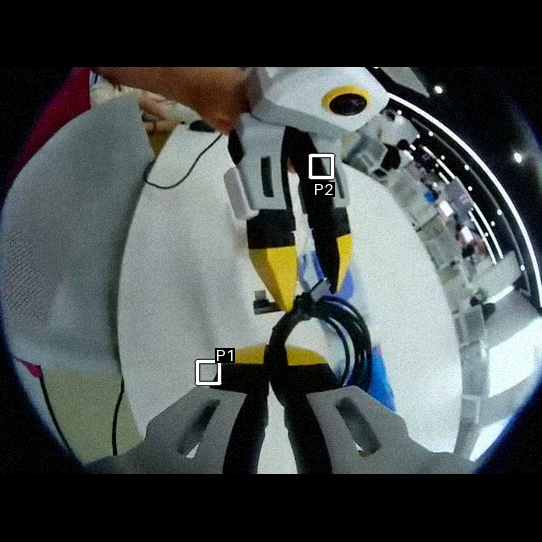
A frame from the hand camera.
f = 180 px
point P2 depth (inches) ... 4.6
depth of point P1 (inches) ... 6.6
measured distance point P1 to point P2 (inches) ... 9.0
